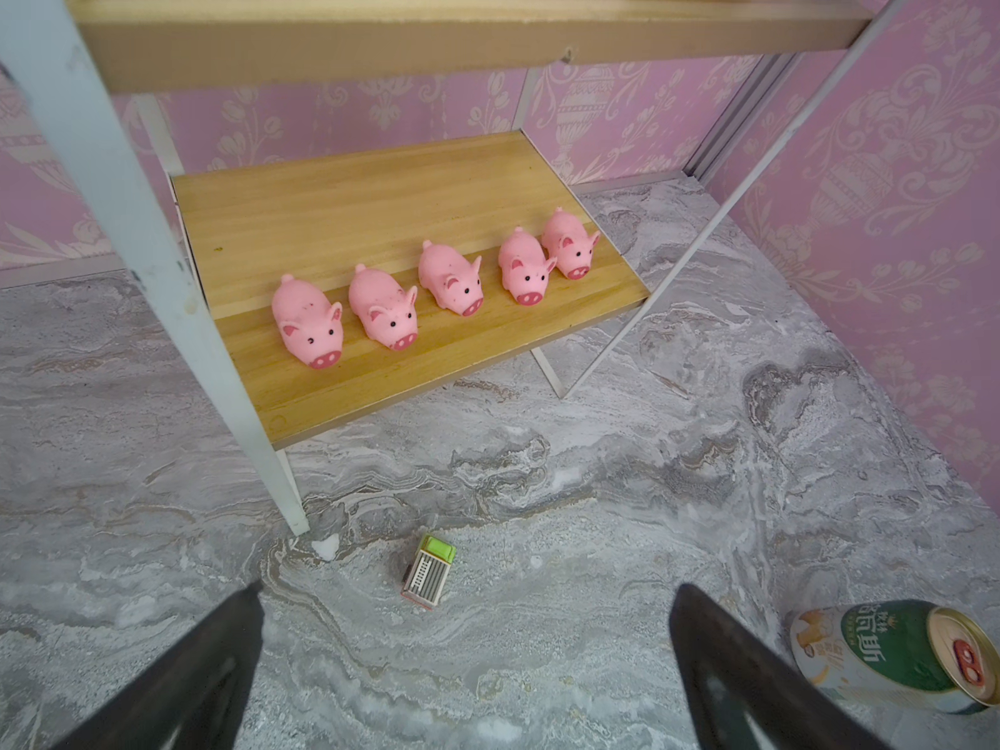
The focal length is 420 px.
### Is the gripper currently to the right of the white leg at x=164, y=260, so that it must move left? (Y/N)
Y.

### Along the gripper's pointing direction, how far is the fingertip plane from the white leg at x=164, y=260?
About 3.9 cm.

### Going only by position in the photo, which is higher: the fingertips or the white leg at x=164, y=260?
The white leg at x=164, y=260.

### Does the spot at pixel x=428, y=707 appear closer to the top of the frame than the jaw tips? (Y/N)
N.

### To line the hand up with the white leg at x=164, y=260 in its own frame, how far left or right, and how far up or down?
7.3 cm to the left, 6.4 cm up.

